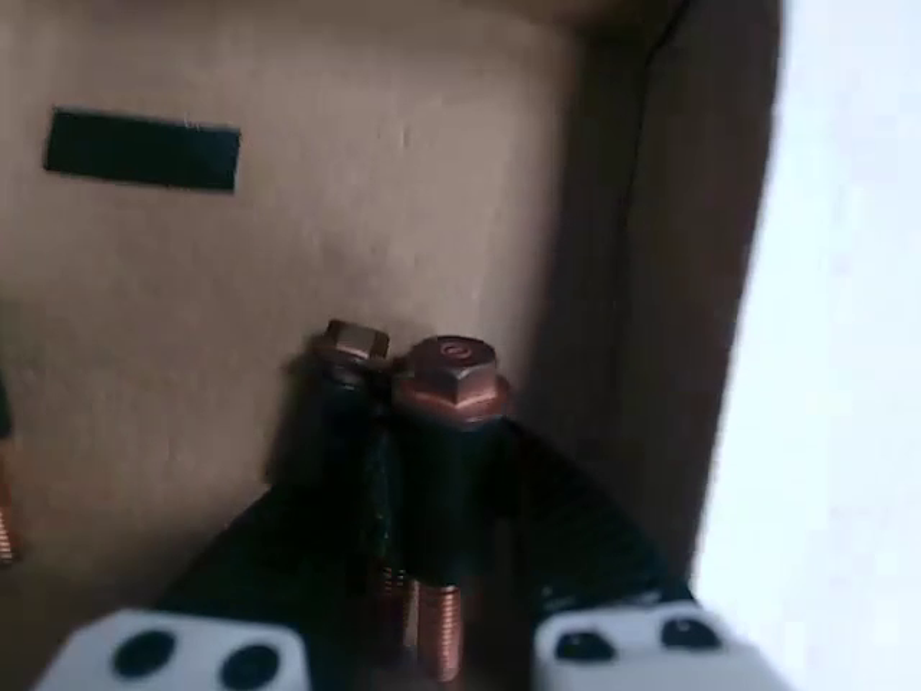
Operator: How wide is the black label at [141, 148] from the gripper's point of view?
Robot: Around 1.8 centimeters.
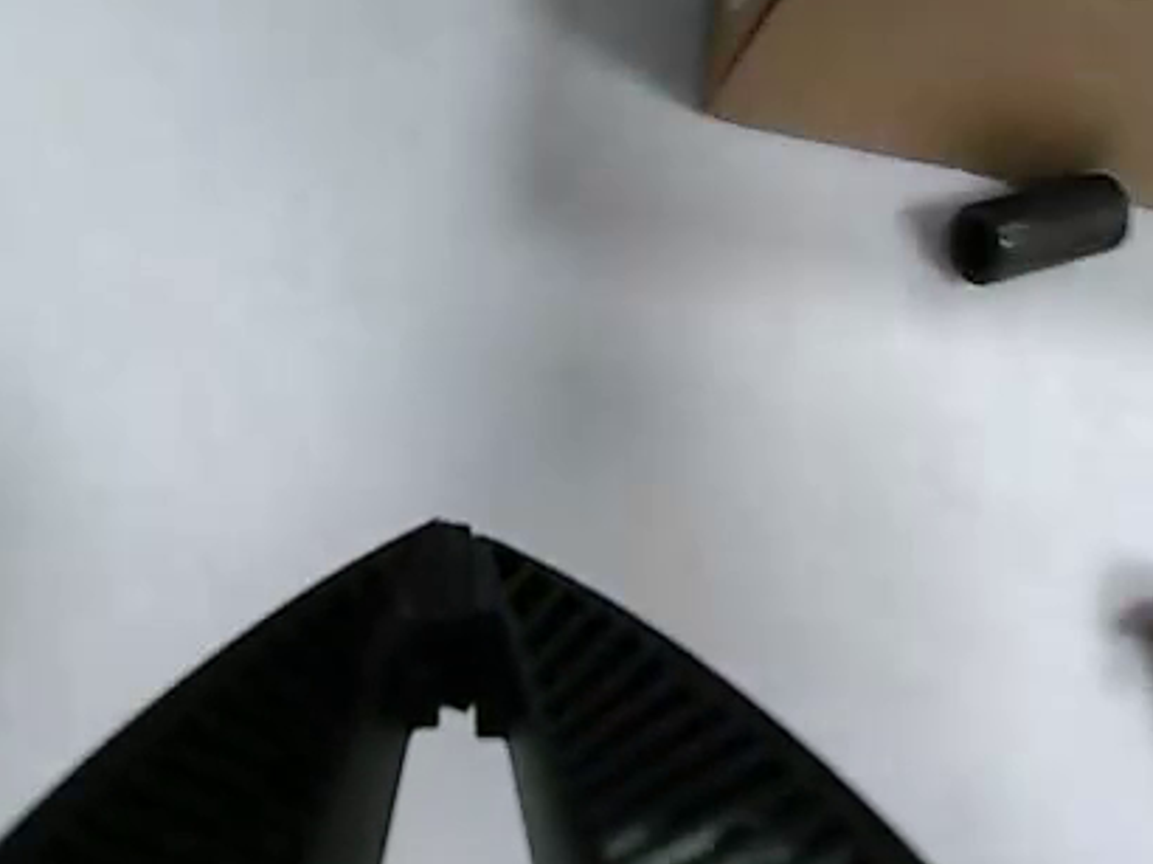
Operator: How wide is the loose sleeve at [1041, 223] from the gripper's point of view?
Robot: Around 1.9 centimeters.
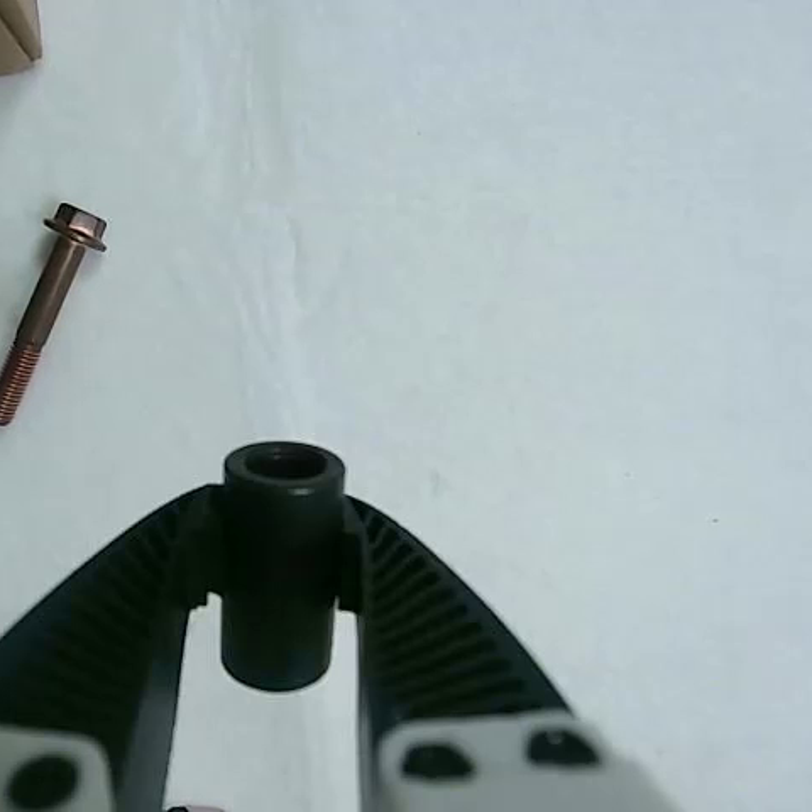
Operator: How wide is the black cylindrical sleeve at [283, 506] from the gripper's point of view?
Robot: Around 1.9 centimeters.
